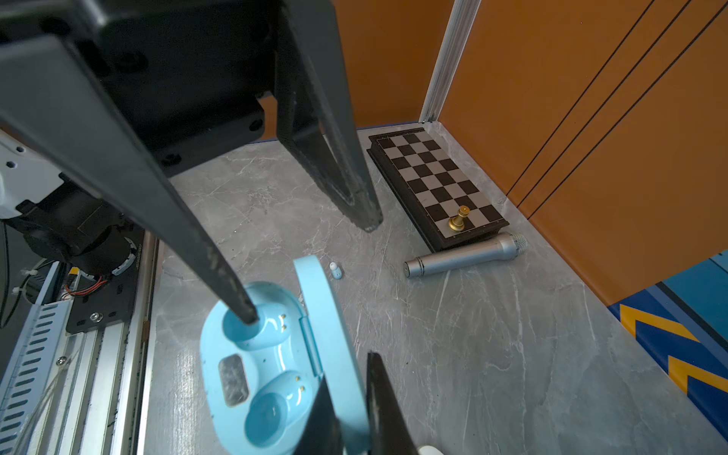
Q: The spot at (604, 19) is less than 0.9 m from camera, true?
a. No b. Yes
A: b.
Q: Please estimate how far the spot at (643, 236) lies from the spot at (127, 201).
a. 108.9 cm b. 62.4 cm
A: b.
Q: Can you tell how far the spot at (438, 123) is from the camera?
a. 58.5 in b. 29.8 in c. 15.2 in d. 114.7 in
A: b.
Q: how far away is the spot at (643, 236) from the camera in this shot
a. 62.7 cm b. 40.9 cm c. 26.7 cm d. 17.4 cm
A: b.
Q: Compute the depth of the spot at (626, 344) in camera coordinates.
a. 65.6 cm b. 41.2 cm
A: b.
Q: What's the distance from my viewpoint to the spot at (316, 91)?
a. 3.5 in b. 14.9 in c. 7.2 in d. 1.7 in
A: a.
